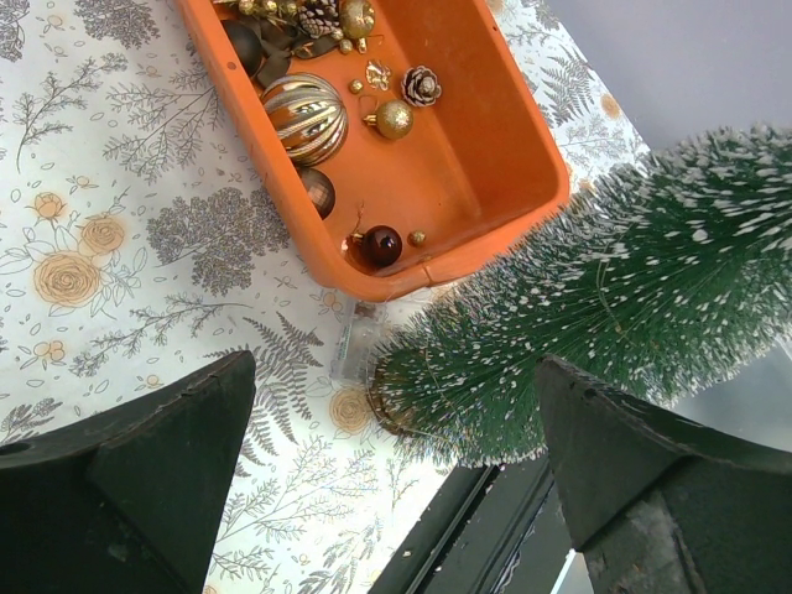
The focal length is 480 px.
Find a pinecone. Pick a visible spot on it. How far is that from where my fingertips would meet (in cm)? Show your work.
Where the fingertips would meet: pixel (391, 364), depth ≈ 14.9 cm
Pinecone: pixel (422, 89), depth ≈ 49.8 cm
Ahead = object depth - fingertip depth = 49.8 - 14.9 = 34.9 cm
Right of the fingertips ≈ 2.8 cm
Down from the fingertips ≈ -23.9 cm
Distance = √(ahead² + right² + down²) = √(34.9² + 2.8² + (-23.9)²) = 42.4 cm
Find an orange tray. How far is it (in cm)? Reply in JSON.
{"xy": [477, 173], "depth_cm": 52.3}
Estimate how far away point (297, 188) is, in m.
0.325
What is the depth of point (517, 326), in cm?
23.4
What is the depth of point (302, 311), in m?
0.419
